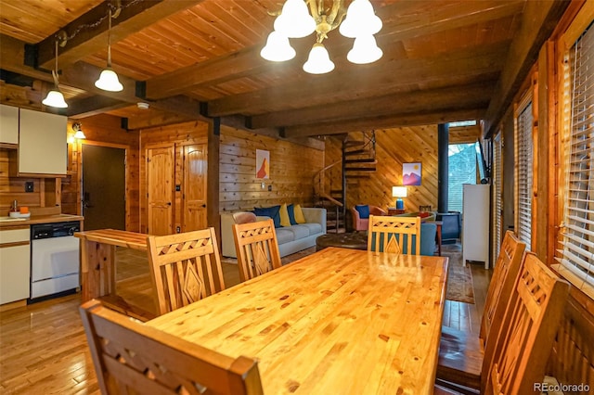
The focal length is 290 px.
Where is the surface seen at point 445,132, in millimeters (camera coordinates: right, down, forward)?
(3869, -1700, 7609)

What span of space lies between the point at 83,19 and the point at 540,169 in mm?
3488

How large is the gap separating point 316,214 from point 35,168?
15.6 feet

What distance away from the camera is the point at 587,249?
4.55 feet

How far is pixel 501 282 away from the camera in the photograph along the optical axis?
4.36ft

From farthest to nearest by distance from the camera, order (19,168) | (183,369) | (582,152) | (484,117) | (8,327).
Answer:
(484,117), (19,168), (8,327), (582,152), (183,369)

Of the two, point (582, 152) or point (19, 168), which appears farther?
point (19, 168)

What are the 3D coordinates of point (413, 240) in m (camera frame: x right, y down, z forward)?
(1.25, 0.46, 3.16)

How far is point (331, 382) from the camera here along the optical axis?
75 cm

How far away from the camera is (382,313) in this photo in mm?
1178

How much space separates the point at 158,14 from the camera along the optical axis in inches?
77.0

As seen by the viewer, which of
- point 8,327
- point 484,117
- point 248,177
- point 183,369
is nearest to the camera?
point 183,369

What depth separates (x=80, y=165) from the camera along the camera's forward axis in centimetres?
536

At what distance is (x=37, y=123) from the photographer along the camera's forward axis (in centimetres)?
334

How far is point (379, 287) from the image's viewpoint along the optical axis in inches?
58.5

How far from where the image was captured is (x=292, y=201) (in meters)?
7.60

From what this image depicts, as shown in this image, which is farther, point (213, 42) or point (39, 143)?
point (39, 143)

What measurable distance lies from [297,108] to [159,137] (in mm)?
2983

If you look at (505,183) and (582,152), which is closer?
(582,152)

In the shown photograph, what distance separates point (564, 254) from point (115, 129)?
22.8ft

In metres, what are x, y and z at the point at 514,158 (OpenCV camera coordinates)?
(2.24, -0.41, 3.02)

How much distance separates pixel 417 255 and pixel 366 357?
1.51m

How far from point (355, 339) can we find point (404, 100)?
161 inches
